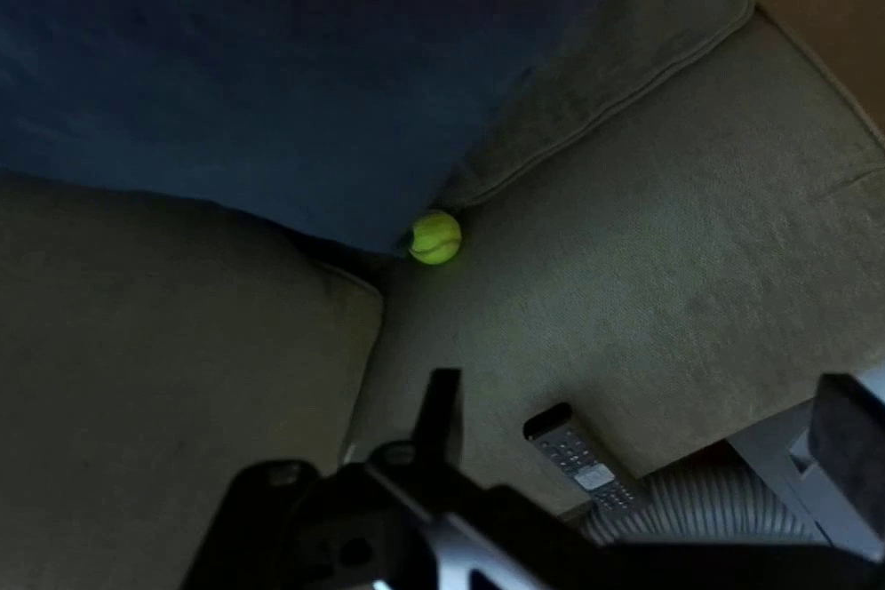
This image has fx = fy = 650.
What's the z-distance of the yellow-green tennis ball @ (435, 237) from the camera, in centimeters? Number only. 70.9
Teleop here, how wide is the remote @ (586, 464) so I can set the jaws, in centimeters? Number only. 4.6
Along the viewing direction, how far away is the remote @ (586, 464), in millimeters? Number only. 622
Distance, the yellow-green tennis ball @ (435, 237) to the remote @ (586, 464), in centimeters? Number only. 28.9
